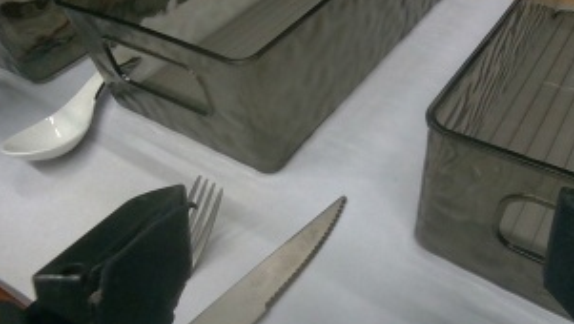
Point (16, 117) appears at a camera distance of 31.8 centimetres.
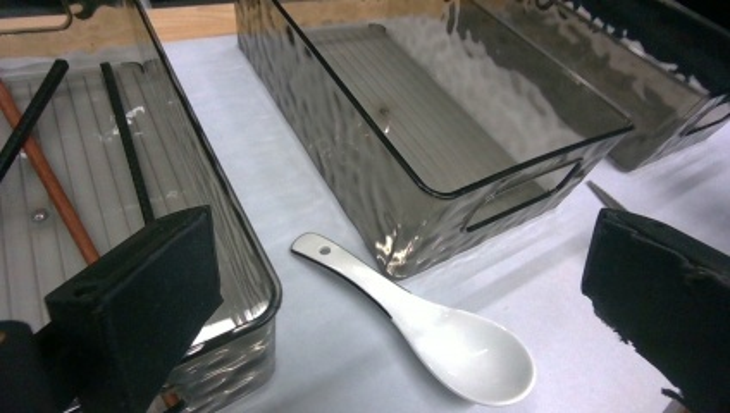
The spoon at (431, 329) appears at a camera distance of 18.4 centimetres.
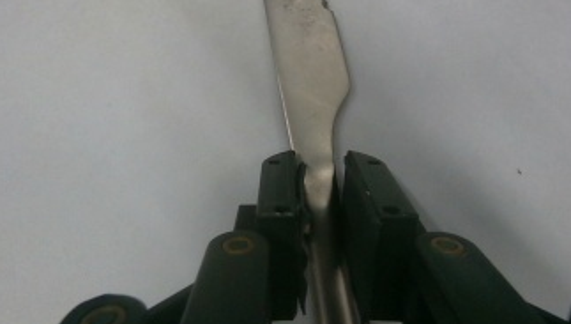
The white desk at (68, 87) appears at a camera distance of 11.3 centimetres.
